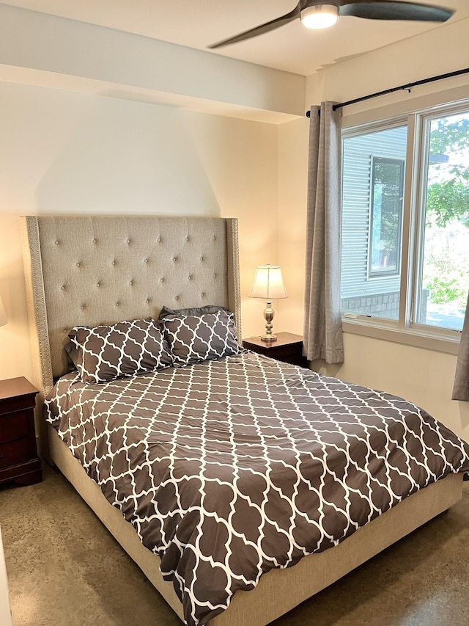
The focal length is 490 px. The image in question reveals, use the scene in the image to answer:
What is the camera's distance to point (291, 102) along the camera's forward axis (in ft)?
12.8

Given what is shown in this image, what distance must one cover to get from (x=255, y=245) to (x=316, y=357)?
1.11 metres

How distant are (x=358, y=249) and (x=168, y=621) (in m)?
2.84

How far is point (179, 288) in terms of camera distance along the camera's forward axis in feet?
12.4

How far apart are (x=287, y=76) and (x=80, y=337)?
8.32 ft

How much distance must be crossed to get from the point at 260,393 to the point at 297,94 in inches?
98.5

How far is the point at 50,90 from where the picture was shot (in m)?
3.13

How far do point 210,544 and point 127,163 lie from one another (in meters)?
2.70

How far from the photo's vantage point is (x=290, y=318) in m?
4.43

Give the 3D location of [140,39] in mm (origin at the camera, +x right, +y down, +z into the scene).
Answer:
(-592, -1718, 3084)

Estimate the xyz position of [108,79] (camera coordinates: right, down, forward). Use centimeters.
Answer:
(-78, -143, 301)

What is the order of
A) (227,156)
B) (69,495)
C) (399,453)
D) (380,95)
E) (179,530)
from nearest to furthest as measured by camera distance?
(179,530), (399,453), (69,495), (380,95), (227,156)

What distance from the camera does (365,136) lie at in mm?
3674

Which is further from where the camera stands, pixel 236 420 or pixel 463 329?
pixel 463 329

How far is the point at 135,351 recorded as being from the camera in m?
3.17

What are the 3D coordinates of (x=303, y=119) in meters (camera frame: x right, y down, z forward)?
(0.57, -1.60, 4.05)

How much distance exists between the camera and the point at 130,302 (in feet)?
11.6

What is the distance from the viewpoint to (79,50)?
9.45ft

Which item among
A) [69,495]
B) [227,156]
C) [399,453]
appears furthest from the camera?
[227,156]

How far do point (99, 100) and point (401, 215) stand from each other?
2.23 metres

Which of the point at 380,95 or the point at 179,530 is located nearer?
the point at 179,530

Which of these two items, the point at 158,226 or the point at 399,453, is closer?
the point at 399,453

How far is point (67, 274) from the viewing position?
324 centimetres
